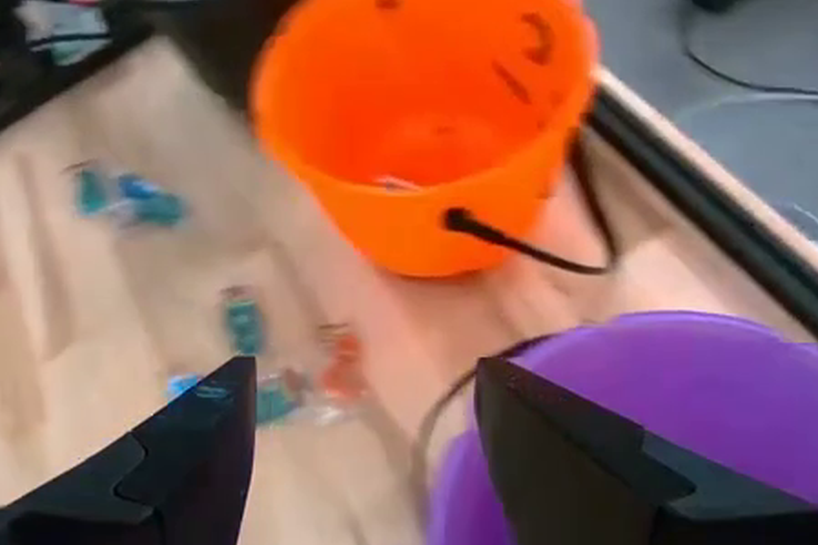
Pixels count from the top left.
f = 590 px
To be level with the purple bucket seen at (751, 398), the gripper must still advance 11.0 centimeters.
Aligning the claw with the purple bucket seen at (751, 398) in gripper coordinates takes 16.1 centimeters right and 6.9 centimeters down.
